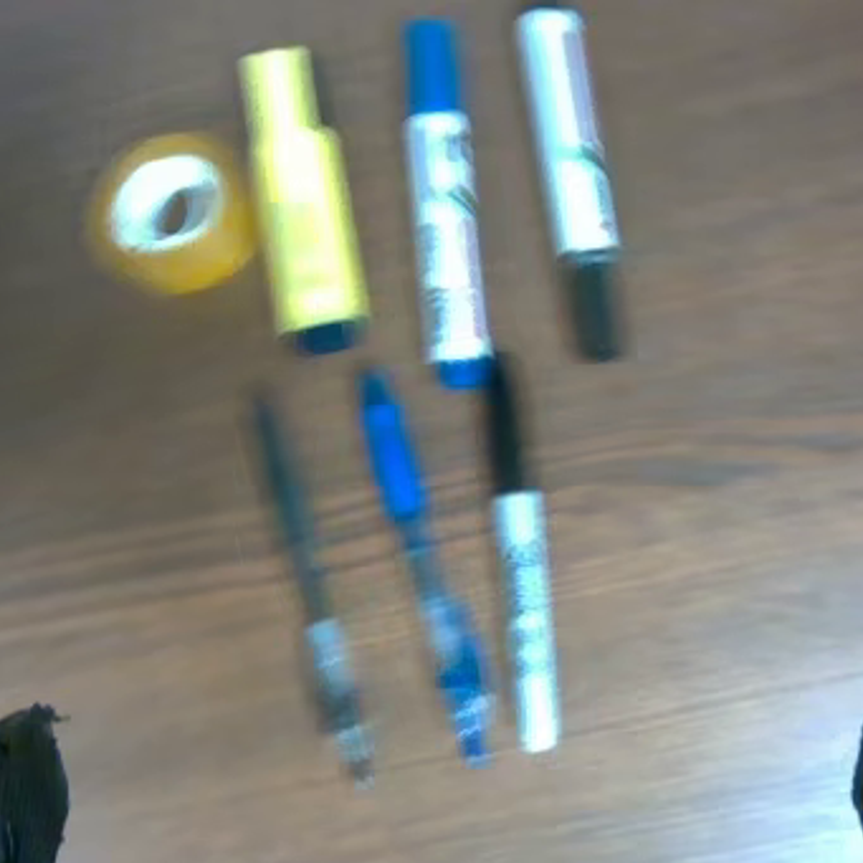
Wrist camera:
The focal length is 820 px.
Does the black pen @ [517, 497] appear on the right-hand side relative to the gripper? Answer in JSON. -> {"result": true}
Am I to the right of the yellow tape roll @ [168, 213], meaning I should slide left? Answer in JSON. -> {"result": true}
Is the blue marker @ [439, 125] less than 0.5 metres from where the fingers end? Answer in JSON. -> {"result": true}
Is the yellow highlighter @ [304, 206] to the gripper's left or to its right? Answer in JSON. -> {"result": "left"}
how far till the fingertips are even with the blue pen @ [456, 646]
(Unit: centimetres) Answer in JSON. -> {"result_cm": 15.8}
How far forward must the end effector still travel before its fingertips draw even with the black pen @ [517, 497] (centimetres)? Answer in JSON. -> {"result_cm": 17.9}
